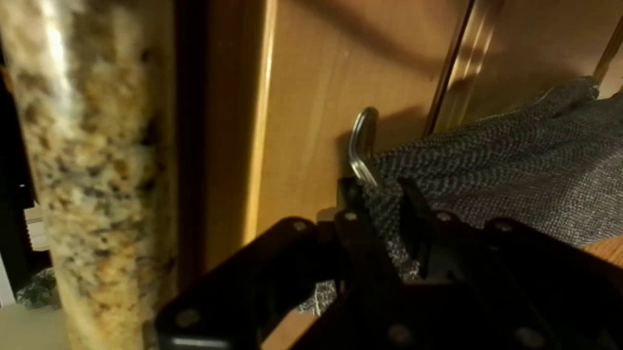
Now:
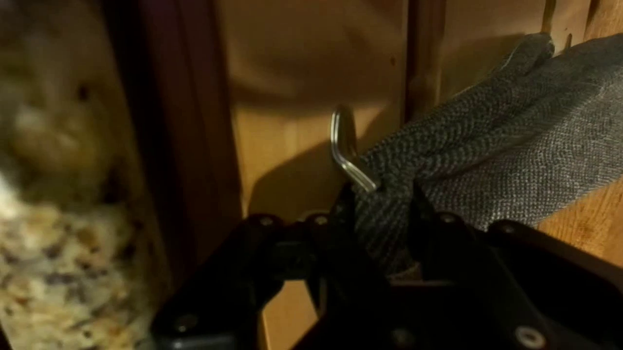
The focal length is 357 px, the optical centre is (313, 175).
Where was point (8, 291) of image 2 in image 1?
[55, 191]
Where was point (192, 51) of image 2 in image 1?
[239, 30]
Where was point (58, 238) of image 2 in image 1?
[100, 162]
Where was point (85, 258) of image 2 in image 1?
[116, 182]
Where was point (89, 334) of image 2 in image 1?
[105, 240]
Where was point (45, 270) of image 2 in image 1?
[85, 183]
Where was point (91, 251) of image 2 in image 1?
[122, 178]
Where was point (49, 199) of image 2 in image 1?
[101, 132]
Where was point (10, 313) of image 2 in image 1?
[52, 208]
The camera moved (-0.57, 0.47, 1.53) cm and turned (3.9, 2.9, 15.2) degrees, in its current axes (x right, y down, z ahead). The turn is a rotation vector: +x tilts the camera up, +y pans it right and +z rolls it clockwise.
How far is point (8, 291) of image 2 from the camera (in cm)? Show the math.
In image 1: (55, 191)
Lens distortion: small
Without the rotation = (55, 191) rotated by (-3.9, -2.9, -15.2) degrees = (41, 289)
Shift in x = 41 - 8 = 33 px
Pixels from centre = 41 - 313 = -272 px
Depth = (focal length × move right - pixels from centre × move ahead) / shift = (357 × (-0.57) - (-272) × 1.53) / 33 = (-203.49 - (-416.16)) / 33 = 212.67 / 33 = 6.4 cm
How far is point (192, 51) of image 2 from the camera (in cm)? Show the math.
In image 1: (239, 30)
Lens distortion: small
Without the rotation = (239, 30) rotated by (-3.9, -2.9, -15.2) degrees = (190, 82)
Shift in y = 82 - 51 = 31 px
Pixels from centre = 82 - 175 = -93 px
Depth = (focal length × move down - pixels from centre × move ahead) / shift = (357 × 0.47 - (-93) × 1.53) / 31 = (167.79 - (-142.29)) / 31 = 310.08 / 31 = 10.0 cm
